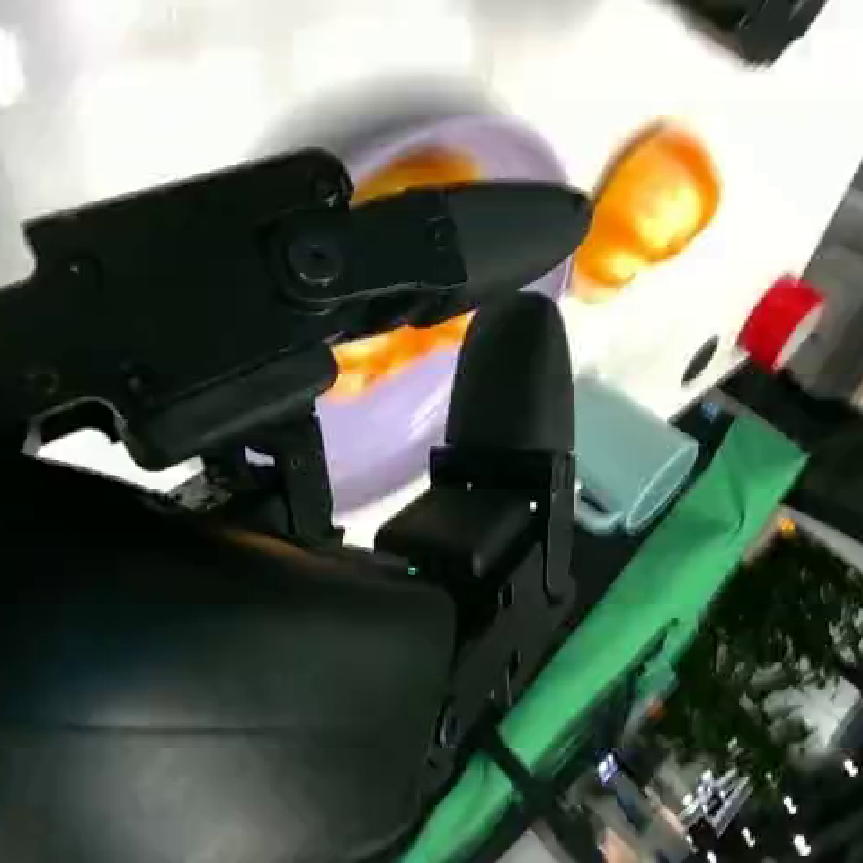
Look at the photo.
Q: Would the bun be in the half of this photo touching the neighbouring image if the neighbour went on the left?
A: no
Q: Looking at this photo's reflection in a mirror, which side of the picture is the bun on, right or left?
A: left
